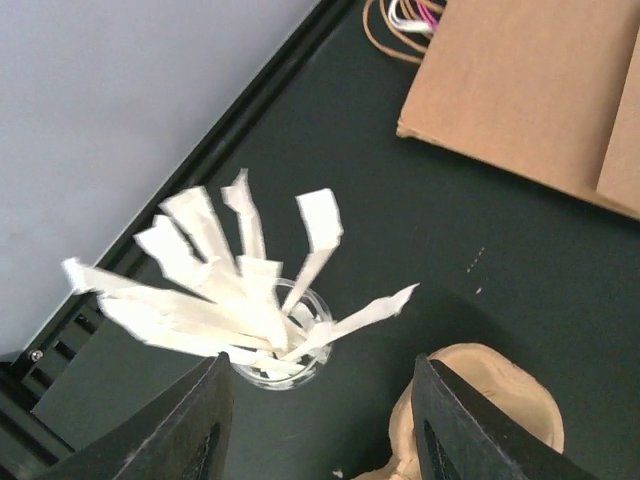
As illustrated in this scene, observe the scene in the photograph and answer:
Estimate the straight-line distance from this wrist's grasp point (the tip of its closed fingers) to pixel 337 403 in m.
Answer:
0.26

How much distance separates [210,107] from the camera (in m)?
0.44

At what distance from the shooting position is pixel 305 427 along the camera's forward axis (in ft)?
1.08

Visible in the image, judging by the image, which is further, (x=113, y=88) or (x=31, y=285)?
(x=31, y=285)

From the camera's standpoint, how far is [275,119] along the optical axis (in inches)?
16.42

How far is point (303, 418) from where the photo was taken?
0.33 metres

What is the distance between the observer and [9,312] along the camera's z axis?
35.2 cm

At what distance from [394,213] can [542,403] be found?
19.9 centimetres

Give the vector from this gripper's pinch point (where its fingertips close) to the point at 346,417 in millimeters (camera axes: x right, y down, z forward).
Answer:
(21, 115, 235)

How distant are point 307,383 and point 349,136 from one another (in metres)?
0.25

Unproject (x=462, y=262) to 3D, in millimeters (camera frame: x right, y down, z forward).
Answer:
(133, 19, 369)

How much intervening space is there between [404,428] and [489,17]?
0.42 meters

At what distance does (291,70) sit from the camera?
17.44 inches

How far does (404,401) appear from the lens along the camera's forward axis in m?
0.28

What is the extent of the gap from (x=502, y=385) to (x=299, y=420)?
16.4cm

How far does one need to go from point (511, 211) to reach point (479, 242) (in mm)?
47

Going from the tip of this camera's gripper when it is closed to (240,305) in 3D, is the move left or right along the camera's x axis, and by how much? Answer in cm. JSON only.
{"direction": "left", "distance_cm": 4.0}

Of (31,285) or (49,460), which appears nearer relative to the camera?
(49,460)

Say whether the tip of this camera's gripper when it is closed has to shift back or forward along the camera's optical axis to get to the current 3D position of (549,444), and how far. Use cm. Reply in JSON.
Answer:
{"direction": "forward", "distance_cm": 17.0}

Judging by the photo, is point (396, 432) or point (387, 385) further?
point (387, 385)

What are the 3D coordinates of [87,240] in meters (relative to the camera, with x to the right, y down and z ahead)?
(-0.232, -0.002, 0.386)

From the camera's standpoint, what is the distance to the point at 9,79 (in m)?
0.25

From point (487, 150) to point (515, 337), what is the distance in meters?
0.18

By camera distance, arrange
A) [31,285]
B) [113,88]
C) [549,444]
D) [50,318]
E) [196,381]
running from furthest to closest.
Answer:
[50,318] > [31,285] > [113,88] > [549,444] > [196,381]

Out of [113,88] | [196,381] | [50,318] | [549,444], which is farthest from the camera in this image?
[50,318]

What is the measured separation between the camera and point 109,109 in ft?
1.08

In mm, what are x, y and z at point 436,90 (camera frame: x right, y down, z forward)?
(117, -154, 395)
